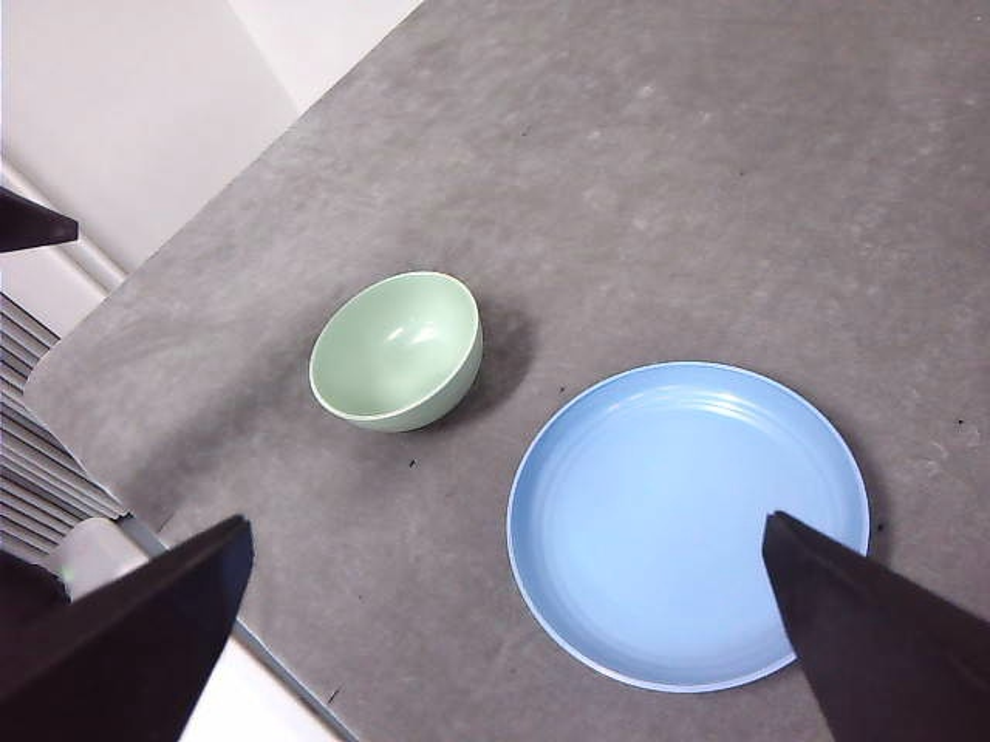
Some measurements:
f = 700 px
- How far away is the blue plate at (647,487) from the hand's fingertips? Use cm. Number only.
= 32.2
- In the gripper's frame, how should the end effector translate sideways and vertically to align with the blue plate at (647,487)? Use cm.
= right 8.6, down 15.2
